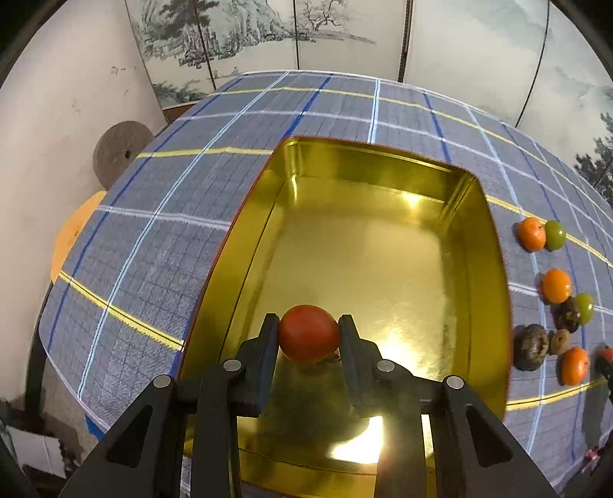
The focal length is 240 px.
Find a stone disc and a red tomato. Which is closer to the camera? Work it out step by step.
Stone disc: pixel (118, 151), depth: about 94.0 cm
Red tomato: pixel (308, 332), depth: about 10.3 cm
Depths: 10.3 < 94.0
Closer to the camera: red tomato
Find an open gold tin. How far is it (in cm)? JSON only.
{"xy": [383, 161], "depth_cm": 18.3}
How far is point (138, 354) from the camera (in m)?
0.143
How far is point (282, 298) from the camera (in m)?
0.164
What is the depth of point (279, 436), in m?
0.117
